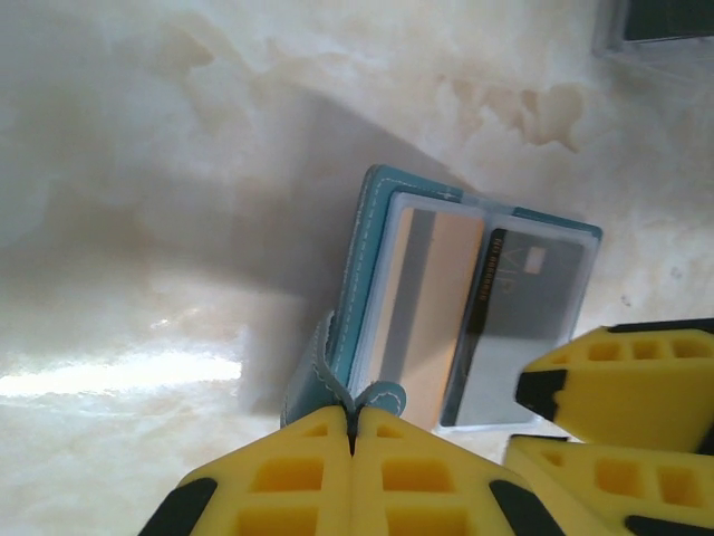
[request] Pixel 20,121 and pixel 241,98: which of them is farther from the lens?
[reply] pixel 241,98
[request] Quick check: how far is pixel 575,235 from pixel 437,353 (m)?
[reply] approximately 0.078 m
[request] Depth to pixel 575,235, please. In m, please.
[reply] approximately 0.180 m
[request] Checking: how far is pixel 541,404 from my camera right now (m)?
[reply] approximately 0.154 m
